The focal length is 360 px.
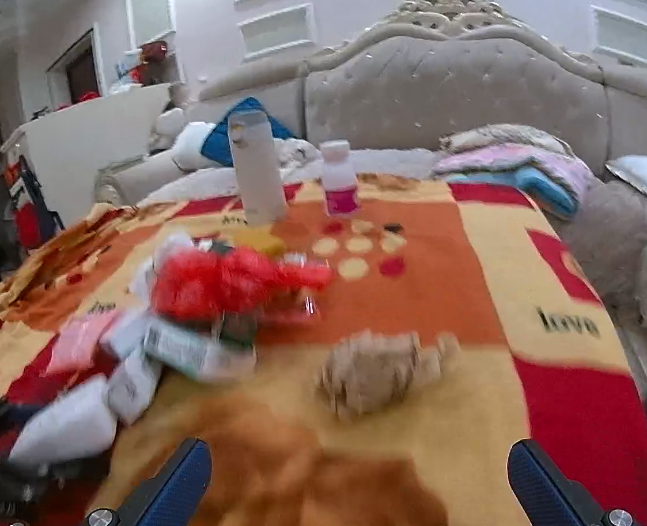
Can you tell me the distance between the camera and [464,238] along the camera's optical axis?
381 mm

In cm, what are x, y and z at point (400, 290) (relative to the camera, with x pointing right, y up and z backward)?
(6.7, -2.3, -30.5)

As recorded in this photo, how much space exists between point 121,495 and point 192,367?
0.097 meters

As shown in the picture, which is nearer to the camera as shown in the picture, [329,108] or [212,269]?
[212,269]

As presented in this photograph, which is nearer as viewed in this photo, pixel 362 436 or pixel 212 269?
pixel 362 436

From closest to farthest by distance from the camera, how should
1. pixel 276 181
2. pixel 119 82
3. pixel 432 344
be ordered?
pixel 432 344
pixel 276 181
pixel 119 82

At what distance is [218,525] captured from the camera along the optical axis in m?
0.139

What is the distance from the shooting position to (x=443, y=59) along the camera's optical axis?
1354 mm

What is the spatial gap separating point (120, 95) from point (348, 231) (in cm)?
204.4

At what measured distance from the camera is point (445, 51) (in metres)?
1.355

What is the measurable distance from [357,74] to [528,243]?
1.480 m

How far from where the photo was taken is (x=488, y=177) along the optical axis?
0.959 meters

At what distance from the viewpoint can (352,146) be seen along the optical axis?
1.682 metres

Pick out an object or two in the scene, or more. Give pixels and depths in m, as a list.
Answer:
- crumpled paper ball [381,371]: 0.179 m

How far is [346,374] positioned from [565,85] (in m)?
1.715

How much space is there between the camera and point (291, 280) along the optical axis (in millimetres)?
255

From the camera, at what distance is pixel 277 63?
5.846 feet

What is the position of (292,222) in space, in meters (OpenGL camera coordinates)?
(-0.044, 0.060, -0.513)
